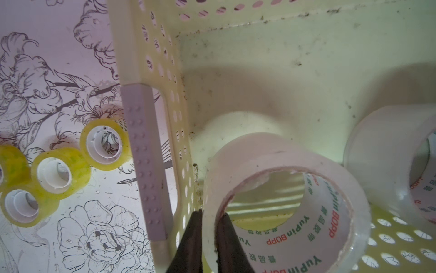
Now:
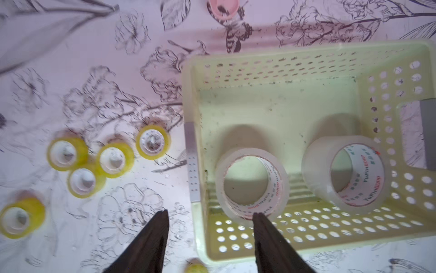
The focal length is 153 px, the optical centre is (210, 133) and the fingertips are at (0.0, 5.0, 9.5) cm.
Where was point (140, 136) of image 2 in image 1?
[86, 138]
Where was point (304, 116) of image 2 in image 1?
[355, 72]
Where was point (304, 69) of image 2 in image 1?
out of view
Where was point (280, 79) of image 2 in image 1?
[318, 5]
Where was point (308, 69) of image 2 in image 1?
out of view
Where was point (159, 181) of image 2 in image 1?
[130, 195]
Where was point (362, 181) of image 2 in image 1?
out of view
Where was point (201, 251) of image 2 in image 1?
out of view
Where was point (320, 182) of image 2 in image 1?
[384, 184]
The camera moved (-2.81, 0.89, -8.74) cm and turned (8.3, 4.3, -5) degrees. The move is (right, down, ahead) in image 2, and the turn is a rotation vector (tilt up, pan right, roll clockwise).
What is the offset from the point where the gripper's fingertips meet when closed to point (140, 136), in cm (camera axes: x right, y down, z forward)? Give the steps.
Match in image 1: (86, 138)
Lens distortion: small
With the camera's turn undone = (86, 138) rotated by (-8.3, -4.3, 5) degrees = (63, 149)
Disparity in x = 63 - 140 = -77 px
Pixels from centre = 63 - 210 = -147 px
Depth = (focal length * move right - pixels from centre * move ahead) / disparity = (153 * (-2.81) - (-147) * (-8.74)) / (-77) = (-429.93 - 1284.78) / (-77) = -1714.71 / (-77) = 22.3 cm
Right of the camera = (x - centre x) * depth / focal length = (140 - 210) * 22.3 / 153 = -10.2 cm
Down from the camera = (y - centre y) * depth / focal length = (136 - 133) * 22.3 / 153 = 0.4 cm
From the fingertips = (right, down, depth) - fingertips = (-10.2, 0.4, 22.3) - (0.0, 5.0, 9.5) = (-10.2, -4.6, 12.8) cm
Between the fingers? no
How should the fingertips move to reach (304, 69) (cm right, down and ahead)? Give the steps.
Match in image 1: out of view, so can't triangulate
Depth by eye ~ 21.4 cm
Right of the camera ~ 13.2 cm
Down from the camera ~ -8.4 cm
From the fingertips = (right, down, depth) - fingertips = (13.2, -8.4, 21.4) - (0.0, 5.0, 9.5) = (13.2, -13.4, 11.9) cm
Between the fingers? no
